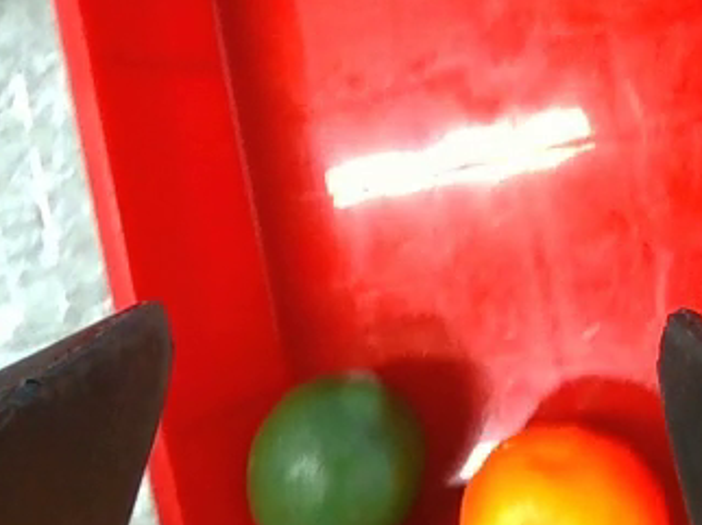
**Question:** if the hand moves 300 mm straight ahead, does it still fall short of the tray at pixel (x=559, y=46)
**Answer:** no

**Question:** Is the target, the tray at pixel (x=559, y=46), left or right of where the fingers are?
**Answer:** right

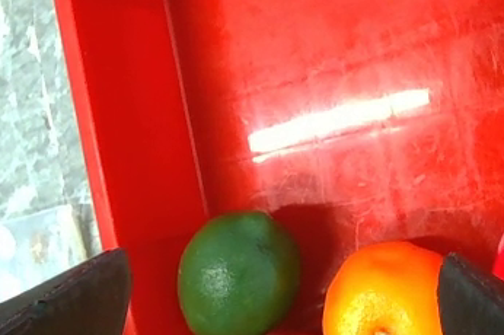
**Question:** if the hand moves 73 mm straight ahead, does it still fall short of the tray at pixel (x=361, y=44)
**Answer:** yes

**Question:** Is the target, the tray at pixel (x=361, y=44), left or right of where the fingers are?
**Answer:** right

